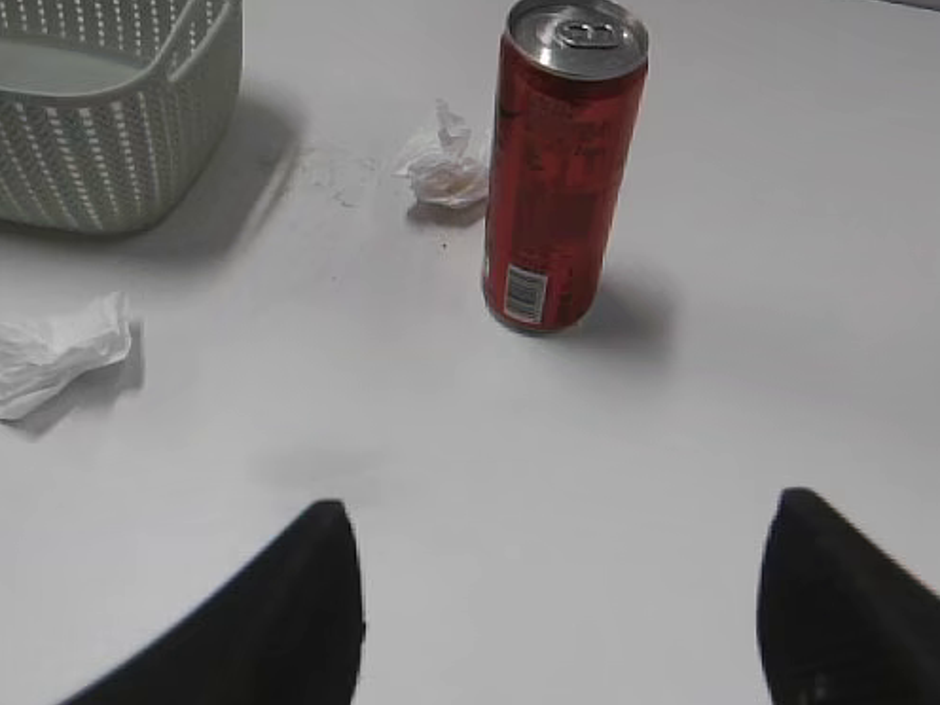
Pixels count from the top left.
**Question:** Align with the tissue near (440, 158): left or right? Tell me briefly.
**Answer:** Relative to the end effector, the tissue near (440, 158) falls on the left.

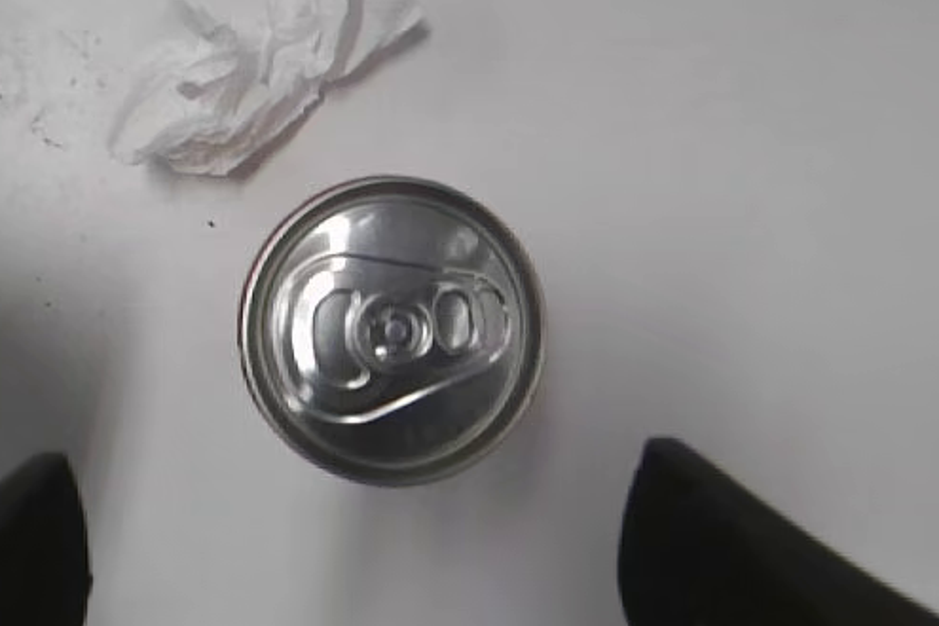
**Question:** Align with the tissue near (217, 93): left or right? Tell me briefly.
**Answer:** Relative to the end effector, the tissue near (217, 93) falls on the left.

